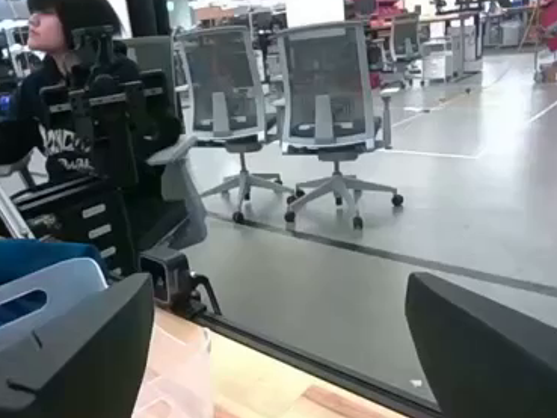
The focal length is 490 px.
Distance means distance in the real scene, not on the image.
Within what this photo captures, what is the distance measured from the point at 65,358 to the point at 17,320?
0.413 meters

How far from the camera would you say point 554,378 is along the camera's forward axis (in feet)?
0.217

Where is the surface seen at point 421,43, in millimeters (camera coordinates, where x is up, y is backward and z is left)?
(1488, -4471, -1272)

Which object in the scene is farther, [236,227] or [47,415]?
[236,227]

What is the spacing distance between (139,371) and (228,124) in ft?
9.796

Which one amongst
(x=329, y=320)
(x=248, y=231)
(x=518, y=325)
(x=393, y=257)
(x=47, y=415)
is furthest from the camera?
(x=248, y=231)

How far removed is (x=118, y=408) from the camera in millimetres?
83

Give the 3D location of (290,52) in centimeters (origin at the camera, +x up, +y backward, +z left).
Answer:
(72.1, -225.2, -5.0)

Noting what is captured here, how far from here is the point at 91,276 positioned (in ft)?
1.567

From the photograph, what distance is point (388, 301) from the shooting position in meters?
2.032

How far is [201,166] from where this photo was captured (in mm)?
3829

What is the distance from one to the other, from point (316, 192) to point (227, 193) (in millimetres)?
793

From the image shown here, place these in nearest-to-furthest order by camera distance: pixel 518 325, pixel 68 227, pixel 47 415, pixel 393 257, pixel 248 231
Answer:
pixel 47 415 → pixel 518 325 → pixel 68 227 → pixel 393 257 → pixel 248 231

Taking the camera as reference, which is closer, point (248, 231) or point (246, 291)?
point (246, 291)

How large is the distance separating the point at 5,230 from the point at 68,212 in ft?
0.425

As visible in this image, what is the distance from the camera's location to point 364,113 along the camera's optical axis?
2096 millimetres

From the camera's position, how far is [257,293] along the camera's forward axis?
2179 mm

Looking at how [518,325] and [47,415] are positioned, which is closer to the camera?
[47,415]

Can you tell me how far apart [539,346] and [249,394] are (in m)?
0.300

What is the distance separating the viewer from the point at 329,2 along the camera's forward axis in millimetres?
3862

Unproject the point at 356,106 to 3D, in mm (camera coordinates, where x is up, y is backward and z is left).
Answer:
(438, -2115, -329)

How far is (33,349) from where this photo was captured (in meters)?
0.066

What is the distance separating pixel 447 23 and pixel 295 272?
3.162 metres
